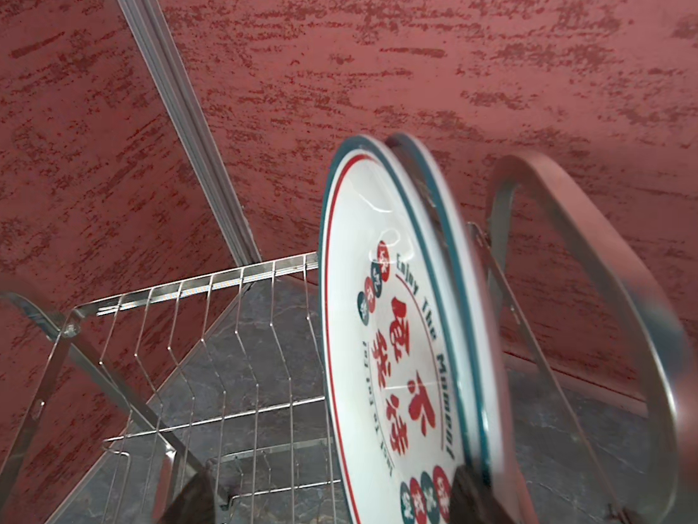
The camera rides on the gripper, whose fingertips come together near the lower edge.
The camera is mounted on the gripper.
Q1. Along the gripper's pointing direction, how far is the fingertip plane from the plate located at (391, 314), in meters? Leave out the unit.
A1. 0.083

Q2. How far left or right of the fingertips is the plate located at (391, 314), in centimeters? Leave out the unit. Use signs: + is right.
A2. +2.8

